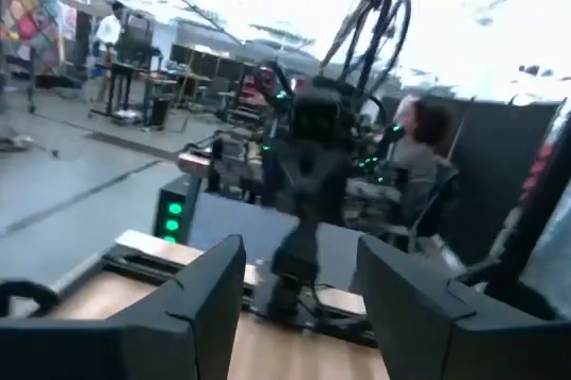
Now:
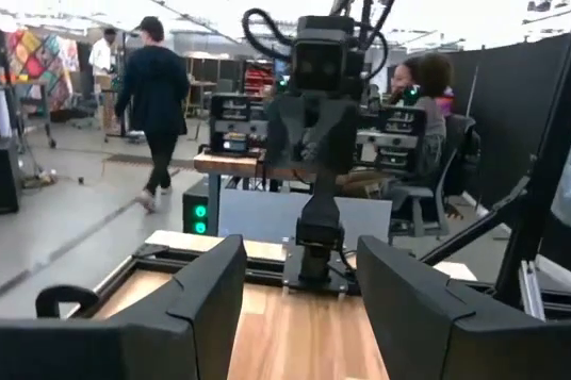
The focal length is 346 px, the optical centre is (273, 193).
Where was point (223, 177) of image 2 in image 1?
[204, 180]
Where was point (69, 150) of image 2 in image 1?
[49, 119]
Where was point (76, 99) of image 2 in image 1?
[65, 68]
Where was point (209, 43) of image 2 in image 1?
[213, 38]
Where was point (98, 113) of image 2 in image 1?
[86, 86]
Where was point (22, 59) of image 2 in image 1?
[16, 16]
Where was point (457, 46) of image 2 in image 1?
[449, 91]
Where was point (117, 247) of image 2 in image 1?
[84, 229]
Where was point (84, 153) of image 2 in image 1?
[64, 125]
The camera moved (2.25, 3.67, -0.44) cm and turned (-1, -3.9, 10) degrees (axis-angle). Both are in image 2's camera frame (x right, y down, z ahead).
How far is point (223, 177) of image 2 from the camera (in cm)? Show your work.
Match in image 1: (204, 180)
Lens distortion: small
With the camera's turn undone = (204, 180) rotated by (1, 3.9, -10) degrees = (226, 184)
Parallax in y = 184 - 177 = 7 px, too small to triangulate
Estimated depth ≈ 184.4 cm
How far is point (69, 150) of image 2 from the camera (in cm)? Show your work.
Match in image 1: (49, 119)
Lens distortion: small
With the camera's turn undone = (49, 119) rotated by (1, 3.9, -10) degrees = (71, 152)
Parallax in x = 71 - 69 = 2 px, too small to triangulate
Estimated depth ≈ 515.9 cm
